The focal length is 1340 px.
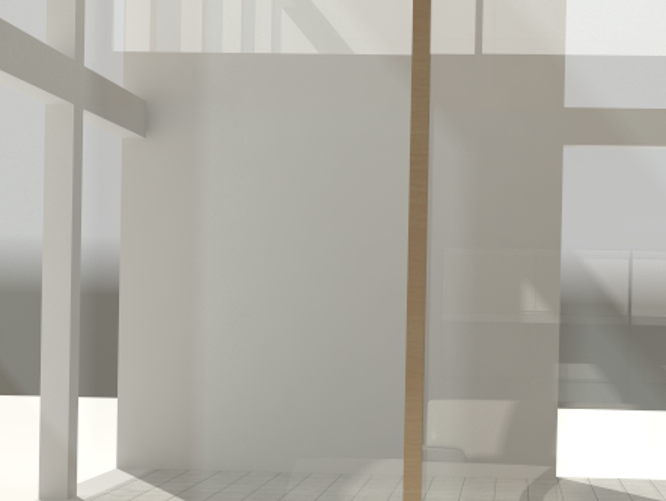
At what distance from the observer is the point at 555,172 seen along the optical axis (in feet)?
12.1

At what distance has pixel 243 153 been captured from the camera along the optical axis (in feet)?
12.6

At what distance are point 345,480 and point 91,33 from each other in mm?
1453

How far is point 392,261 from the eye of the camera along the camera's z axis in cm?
376

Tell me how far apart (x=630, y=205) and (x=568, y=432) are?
649mm

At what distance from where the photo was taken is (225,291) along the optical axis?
150 inches

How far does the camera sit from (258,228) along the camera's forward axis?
381 centimetres

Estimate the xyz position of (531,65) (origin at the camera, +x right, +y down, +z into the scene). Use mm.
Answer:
(549, -511, 3702)

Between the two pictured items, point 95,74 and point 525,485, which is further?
point 95,74

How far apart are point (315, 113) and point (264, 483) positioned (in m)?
1.05

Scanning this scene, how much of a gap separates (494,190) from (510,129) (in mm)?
176

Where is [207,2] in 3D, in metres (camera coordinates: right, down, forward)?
(-0.35, -0.70, 3.86)

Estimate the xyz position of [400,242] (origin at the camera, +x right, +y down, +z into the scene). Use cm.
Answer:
(19, -2, 376)

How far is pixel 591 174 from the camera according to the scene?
3.67m

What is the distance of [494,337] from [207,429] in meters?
0.86

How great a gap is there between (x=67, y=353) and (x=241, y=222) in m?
0.62

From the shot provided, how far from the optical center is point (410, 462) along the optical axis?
3.70m

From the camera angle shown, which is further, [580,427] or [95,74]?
[95,74]

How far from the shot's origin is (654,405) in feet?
11.9

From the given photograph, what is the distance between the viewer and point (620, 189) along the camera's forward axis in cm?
365
